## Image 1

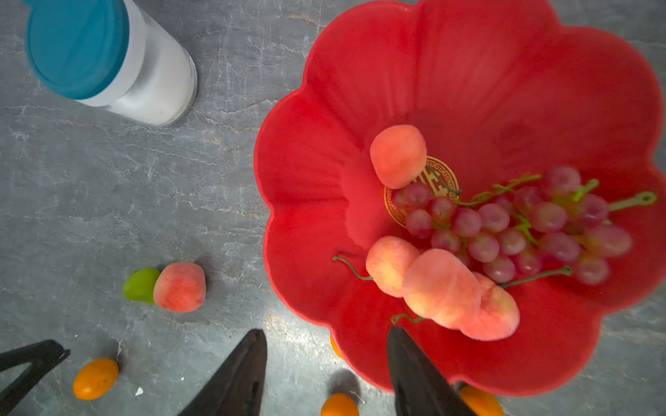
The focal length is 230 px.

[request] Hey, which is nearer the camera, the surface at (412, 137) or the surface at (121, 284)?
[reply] surface at (412, 137)
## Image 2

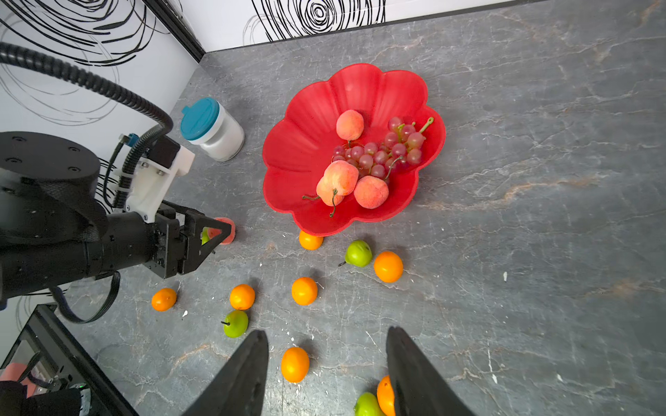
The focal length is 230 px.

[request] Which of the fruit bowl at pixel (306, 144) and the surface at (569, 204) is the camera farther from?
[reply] fruit bowl at pixel (306, 144)
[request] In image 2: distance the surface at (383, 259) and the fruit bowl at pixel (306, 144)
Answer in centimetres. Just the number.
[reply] 22.0
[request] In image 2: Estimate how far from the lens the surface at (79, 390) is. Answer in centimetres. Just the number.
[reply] 36.5
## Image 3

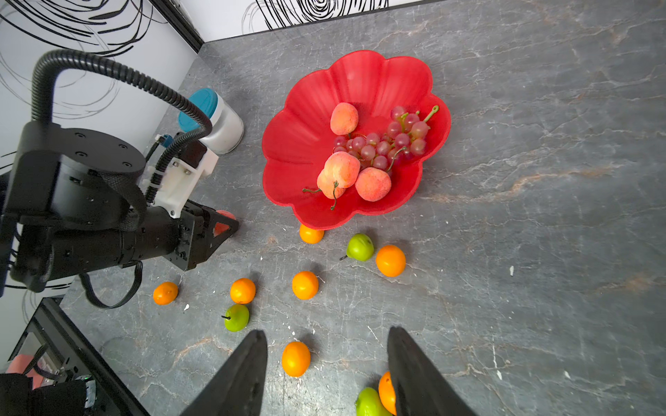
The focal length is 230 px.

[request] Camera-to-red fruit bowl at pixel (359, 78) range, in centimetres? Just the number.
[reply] 35.2
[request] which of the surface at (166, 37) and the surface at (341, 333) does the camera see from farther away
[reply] surface at (166, 37)
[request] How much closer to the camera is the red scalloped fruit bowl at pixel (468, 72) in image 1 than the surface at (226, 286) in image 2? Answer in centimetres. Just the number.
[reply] 18.8
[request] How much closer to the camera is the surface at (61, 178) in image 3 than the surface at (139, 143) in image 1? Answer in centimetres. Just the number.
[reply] 8.2
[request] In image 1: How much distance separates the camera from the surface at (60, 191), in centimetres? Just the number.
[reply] 27.0
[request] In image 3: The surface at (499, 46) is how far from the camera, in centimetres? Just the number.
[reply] 31.6
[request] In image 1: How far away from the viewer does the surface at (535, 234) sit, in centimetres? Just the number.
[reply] 15.5
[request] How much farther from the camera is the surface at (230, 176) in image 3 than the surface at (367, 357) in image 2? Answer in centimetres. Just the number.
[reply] 17.8
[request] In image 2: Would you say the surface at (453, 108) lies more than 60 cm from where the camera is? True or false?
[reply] False
